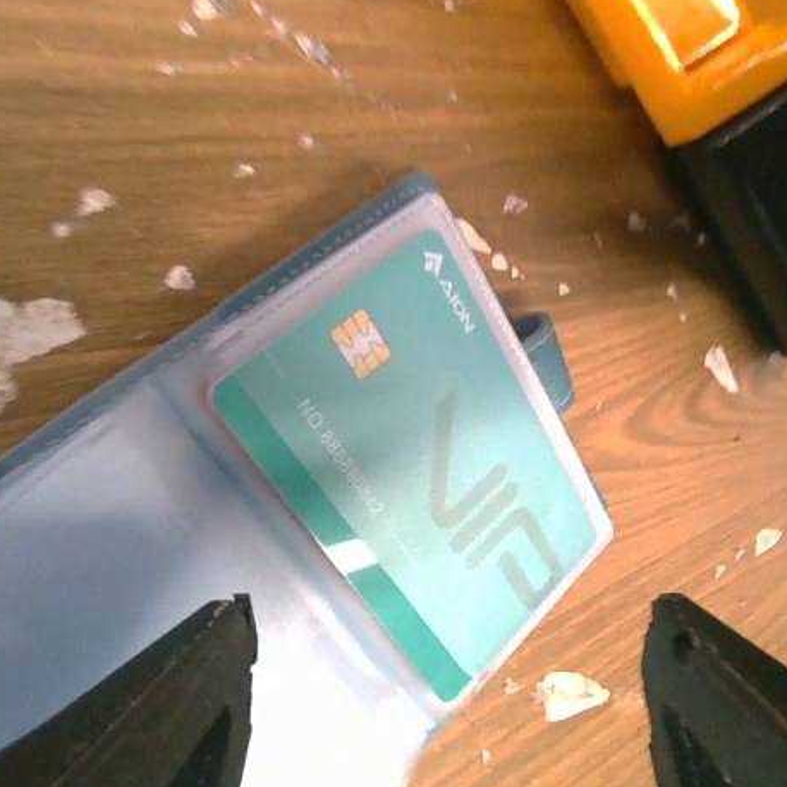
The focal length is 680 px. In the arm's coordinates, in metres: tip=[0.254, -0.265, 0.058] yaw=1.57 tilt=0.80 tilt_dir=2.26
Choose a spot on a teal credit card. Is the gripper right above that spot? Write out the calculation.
Teal credit card: pixel (385, 416)
Going straight down, the gripper lands at: (324, 590)
Offset right in the image ≈ 0.010 m
Offset up in the image ≈ 0.031 m
Image right, in the arm's axes = (cos(yaw), sin(yaw)) = (cos(1.57), sin(1.57)) = (0.001, 1.000)
Image up, in the arm's axes = (-sin(yaw), cos(yaw)) = (-1.000, 0.001)
Move = offset right × image right + offset up × image up = 0.010 × (0.001, 1.000) + 0.031 × (-1.000, 0.001) = (-0.031, 0.010) m
New position = tip + move = (0.254, -0.265) + (-0.031, 0.010) = (0.223, -0.255) m
Distance to move = √((-0.031)² + 0.010²) = 0.033 m
Lined up (within 0.02 m)? 0.033 ≥ 0.02, so no
